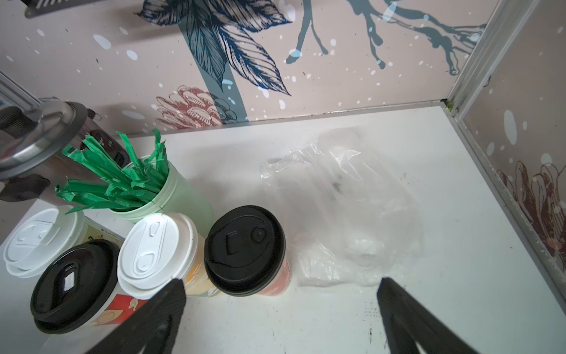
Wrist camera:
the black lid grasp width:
0.083 m
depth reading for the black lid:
0.200 m
